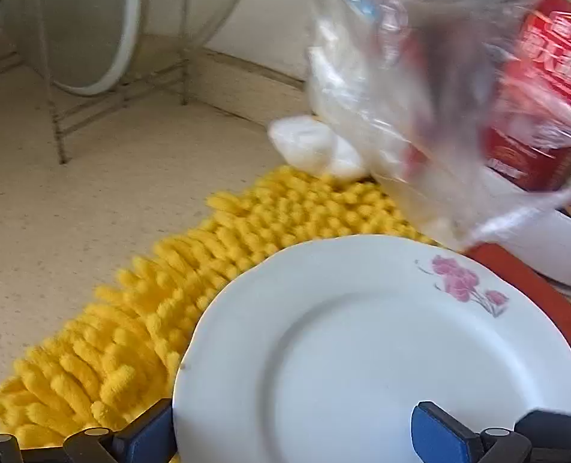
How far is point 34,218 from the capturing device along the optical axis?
9.36 inches

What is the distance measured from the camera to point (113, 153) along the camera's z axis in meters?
0.292

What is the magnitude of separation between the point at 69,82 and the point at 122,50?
0.315 ft

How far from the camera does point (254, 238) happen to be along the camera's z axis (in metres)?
0.218

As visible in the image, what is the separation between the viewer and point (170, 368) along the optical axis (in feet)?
0.531

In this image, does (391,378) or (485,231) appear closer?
(391,378)

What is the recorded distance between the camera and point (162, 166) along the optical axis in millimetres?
287

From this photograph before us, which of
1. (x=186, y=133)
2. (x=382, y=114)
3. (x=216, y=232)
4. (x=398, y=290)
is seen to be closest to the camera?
(x=398, y=290)

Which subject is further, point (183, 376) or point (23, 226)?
point (23, 226)

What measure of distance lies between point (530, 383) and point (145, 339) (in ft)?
0.509

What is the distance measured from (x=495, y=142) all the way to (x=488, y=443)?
179mm

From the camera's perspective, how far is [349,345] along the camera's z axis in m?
0.157

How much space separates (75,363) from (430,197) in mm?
167

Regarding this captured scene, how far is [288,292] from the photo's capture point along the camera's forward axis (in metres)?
0.161

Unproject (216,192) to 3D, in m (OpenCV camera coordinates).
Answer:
(-0.043, -0.025, 0.275)

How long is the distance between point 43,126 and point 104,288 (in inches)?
7.95

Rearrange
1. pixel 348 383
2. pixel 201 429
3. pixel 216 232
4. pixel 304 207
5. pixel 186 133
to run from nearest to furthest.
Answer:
pixel 201 429
pixel 348 383
pixel 216 232
pixel 304 207
pixel 186 133

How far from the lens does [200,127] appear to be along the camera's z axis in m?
0.329

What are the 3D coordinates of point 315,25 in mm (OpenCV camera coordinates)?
(15, -113, 226)

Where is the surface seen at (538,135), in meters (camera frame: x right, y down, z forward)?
(0.115, -0.049, 0.180)

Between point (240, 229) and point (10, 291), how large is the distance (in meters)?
0.125

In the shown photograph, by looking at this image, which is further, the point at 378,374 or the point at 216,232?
the point at 216,232

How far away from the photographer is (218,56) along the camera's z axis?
1.105 feet
